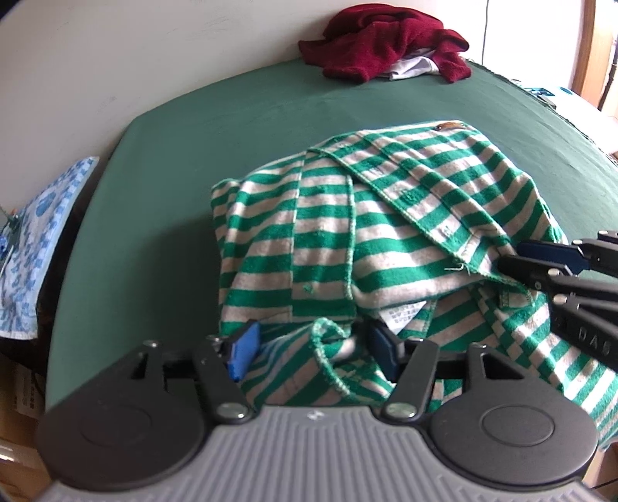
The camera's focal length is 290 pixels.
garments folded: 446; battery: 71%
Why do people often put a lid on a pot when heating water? A lid keeps the heat in, so the water boils sooner.
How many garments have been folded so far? 446 garments have been folded so far.
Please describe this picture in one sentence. A robot's black gripper is at a green-topped table with a striped green and pale garment on it, while a dark red cloth lies near the far edge.
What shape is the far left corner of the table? It is rounded.
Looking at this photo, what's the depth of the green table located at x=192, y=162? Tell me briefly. Maybe 32.9 cm.
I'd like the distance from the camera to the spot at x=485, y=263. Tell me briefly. The spot at x=485, y=263 sits about 16.0 cm away.
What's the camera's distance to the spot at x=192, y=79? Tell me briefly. It's 48.9 cm away.
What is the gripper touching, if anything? It appears to be touching the striped fabric, with its fingertips up against the cloth.
